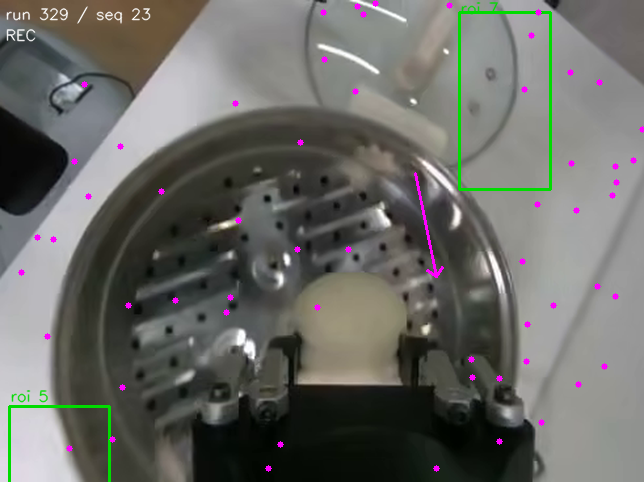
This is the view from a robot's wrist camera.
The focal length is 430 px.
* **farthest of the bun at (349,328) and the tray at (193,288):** The tray
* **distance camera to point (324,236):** 34.5 cm
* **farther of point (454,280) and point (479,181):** Point (479,181)
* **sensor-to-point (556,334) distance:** 54.5 cm
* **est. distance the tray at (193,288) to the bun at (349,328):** 14.9 cm
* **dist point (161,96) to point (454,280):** 36.6 cm
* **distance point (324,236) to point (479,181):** 28.6 cm
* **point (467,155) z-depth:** 53.3 cm
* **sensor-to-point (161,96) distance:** 47.6 cm
